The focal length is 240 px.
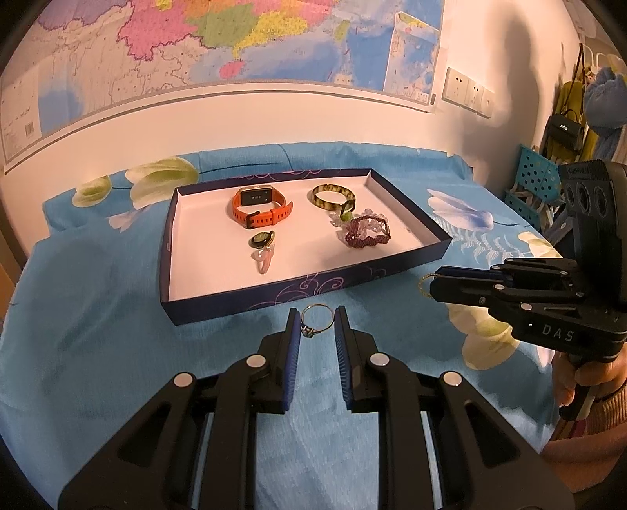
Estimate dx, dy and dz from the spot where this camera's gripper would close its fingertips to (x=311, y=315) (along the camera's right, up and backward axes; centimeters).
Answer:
(-0.3, -1.7, -6.4)

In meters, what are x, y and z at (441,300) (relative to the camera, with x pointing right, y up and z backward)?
(0.087, -0.033, -0.149)

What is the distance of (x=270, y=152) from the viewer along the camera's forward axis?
1.194 feet

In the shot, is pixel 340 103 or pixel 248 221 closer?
pixel 248 221

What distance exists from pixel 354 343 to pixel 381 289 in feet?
0.466

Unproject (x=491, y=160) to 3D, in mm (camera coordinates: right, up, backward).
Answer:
(614, 322, -628)

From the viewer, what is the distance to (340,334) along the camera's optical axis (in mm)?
100

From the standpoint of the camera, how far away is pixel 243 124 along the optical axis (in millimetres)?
331

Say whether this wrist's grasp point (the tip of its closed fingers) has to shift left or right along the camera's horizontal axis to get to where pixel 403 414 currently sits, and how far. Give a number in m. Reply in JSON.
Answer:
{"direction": "right", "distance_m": 0.025}

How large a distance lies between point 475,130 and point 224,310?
0.752m

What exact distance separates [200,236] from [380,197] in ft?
0.856

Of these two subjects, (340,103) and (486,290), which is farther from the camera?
(340,103)

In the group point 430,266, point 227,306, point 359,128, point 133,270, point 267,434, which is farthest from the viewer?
point 359,128

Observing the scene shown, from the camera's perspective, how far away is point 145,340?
0.149m

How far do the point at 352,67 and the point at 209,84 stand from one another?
23.9 centimetres

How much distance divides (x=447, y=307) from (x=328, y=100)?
36.5 centimetres

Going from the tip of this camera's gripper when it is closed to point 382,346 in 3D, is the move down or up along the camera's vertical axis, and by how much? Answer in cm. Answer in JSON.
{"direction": "down", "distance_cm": 4.1}

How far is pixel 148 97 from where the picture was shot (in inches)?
9.20

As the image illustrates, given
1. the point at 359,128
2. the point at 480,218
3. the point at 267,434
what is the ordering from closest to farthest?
the point at 267,434 → the point at 480,218 → the point at 359,128

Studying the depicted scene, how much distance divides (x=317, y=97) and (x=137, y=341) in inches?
16.35

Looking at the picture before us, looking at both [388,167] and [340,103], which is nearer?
[340,103]

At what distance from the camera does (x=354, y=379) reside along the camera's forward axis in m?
0.073

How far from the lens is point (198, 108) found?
28.4cm

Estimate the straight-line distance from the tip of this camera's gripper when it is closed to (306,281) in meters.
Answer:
0.061

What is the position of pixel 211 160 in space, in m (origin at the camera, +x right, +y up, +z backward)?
(-0.163, 0.143, -0.330)

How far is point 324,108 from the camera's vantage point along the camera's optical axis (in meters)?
0.365

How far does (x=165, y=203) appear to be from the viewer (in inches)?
11.11
